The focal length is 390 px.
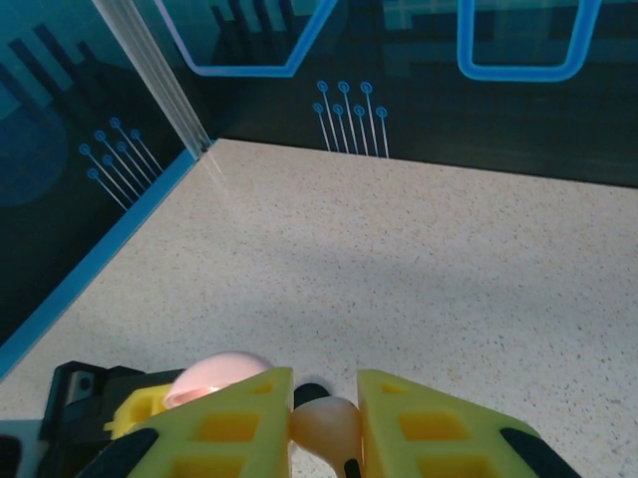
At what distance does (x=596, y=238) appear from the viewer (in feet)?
1.514

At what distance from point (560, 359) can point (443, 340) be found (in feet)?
0.376

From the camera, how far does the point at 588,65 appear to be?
0.414m

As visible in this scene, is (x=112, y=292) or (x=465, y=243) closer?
(x=465, y=243)

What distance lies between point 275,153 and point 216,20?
0.235 meters

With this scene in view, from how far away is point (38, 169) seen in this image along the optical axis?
607 mm

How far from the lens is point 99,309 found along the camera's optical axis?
0.595 m

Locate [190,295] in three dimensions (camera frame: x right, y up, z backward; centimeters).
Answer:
(-18.8, -7.6, -56.6)

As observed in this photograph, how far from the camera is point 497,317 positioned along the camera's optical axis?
1.420 feet

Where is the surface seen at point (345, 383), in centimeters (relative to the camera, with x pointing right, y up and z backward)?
(2.8, -15.5, -42.9)

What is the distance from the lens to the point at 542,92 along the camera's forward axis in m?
0.456

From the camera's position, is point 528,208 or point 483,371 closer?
point 483,371

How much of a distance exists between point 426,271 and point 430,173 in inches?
7.12

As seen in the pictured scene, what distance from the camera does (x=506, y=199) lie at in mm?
531

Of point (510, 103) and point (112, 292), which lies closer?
point (510, 103)

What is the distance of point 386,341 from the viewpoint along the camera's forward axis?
1.473ft

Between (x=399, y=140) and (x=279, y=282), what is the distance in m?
0.288

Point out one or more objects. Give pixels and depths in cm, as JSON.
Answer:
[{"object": "pale pink earbud", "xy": [325, 428], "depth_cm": 8.5}]
